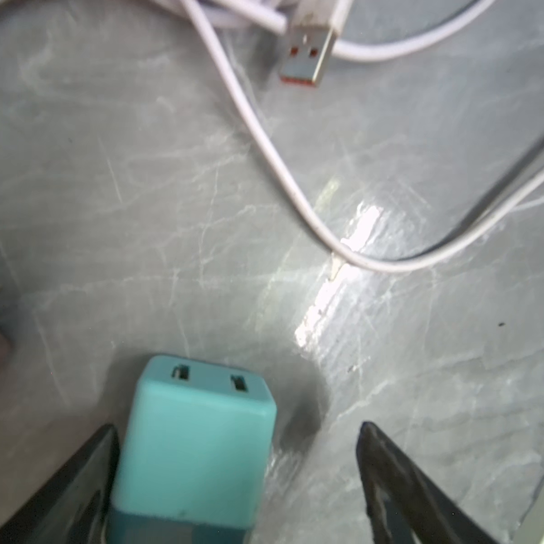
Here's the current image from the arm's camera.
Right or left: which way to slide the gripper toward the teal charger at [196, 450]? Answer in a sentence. To reach the teal charger at [196, 450], the hand has to go left.
